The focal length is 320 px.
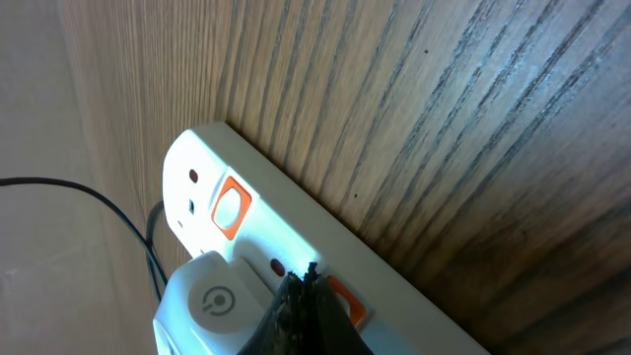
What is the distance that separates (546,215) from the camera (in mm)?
71

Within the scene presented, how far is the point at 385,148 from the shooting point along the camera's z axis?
0.094m

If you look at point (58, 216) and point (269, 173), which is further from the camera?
point (58, 216)

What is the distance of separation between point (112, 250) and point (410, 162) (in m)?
0.527

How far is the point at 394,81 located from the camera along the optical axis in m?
0.086

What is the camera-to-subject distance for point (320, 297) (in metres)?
0.076

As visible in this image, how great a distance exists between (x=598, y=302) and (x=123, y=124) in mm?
297

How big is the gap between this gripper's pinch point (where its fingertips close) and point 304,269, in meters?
0.010

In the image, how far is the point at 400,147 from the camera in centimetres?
9.1

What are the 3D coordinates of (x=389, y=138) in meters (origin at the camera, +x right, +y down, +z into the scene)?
(0.022, -0.011, 0.092)

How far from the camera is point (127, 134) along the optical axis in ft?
0.852

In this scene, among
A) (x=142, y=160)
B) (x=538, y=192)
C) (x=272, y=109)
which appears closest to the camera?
(x=538, y=192)

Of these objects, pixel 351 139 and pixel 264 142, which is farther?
pixel 264 142

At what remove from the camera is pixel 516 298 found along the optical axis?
0.081 meters

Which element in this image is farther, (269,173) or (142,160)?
(142,160)

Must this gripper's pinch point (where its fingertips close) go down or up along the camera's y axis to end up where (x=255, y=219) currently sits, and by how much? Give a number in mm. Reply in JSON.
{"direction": "up", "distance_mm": 19}

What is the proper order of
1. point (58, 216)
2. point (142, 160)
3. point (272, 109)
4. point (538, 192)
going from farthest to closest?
1. point (58, 216)
2. point (142, 160)
3. point (272, 109)
4. point (538, 192)

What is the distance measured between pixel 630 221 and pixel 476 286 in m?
0.037

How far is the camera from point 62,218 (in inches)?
16.78

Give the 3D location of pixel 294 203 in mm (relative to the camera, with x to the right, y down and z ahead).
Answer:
(-7, 10, 116)

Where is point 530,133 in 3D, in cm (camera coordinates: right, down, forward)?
(4.7, -0.9, 6.8)

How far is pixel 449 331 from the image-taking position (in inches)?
3.56

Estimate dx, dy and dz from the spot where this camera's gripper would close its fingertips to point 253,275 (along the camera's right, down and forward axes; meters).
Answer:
(-0.020, 0.000, 0.016)

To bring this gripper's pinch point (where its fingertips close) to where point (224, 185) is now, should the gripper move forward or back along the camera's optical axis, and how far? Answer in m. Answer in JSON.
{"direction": "forward", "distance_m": 0.029}

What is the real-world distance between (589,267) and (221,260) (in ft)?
0.321

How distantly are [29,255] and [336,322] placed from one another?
0.537 metres

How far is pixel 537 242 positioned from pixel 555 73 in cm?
3.7
